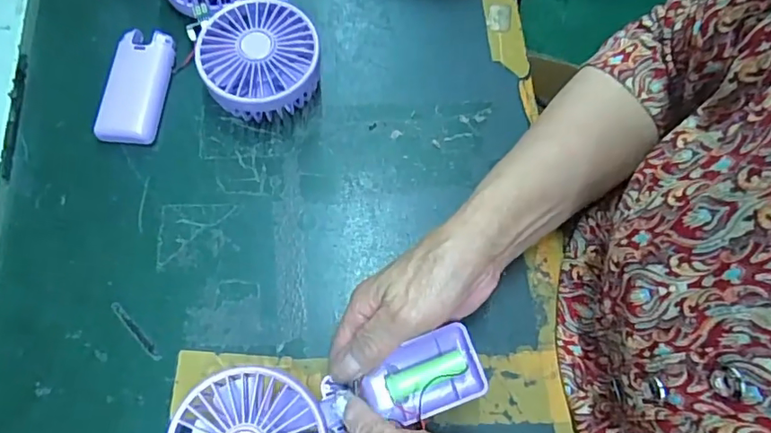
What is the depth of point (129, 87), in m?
0.39
